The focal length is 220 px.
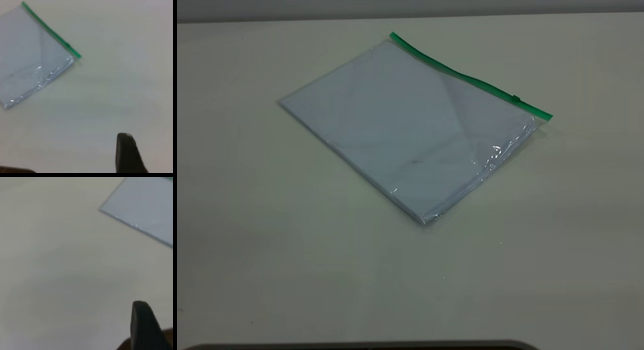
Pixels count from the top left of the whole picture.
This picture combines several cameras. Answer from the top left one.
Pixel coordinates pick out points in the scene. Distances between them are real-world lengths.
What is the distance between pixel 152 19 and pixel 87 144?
0.404m

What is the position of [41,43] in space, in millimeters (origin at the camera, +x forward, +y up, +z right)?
(628, 125, -129)

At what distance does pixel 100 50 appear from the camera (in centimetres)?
59.8

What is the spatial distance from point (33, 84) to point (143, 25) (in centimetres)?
34.8

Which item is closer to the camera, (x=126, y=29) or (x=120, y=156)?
(x=120, y=156)

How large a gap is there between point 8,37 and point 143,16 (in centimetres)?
40.1

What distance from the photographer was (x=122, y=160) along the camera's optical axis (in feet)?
0.308

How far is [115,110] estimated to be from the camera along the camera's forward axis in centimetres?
50.8

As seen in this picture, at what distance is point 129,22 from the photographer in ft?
2.103

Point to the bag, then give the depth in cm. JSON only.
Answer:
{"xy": [17, 54], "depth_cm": 61.3}

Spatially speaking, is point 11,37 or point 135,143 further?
point 11,37

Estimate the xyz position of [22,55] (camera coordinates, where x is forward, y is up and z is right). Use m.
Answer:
(0.609, 0.088, -0.178)

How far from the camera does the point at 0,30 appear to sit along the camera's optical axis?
2.170 ft

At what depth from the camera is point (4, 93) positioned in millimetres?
551

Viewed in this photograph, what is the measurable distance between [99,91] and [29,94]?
0.174 m

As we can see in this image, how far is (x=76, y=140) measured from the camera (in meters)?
0.479

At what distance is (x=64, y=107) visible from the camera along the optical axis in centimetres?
52.0

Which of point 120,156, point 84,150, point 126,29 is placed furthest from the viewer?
point 126,29
